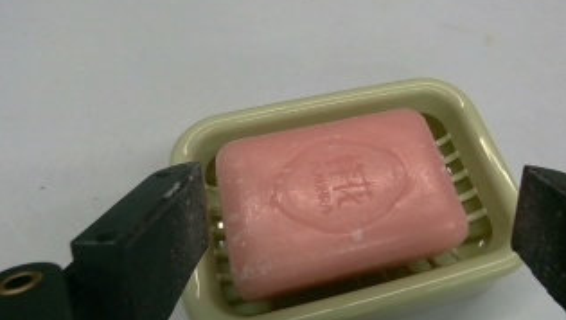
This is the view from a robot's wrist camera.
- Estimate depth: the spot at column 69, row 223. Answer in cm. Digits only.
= 17.0
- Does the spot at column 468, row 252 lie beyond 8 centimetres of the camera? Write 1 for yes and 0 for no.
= 1
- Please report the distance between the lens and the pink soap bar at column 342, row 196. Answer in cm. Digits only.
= 12.3
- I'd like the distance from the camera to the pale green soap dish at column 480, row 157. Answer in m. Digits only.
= 0.143
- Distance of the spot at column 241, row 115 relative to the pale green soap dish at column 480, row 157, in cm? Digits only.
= 9.4
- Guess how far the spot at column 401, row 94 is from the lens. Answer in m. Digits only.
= 0.157
